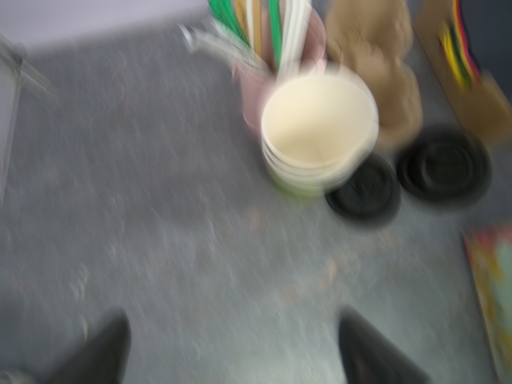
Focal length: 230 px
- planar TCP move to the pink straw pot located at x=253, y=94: 3.3 centimetres right, then 7.1 centimetres up
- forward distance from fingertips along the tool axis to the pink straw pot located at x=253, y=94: 22.5 centimetres
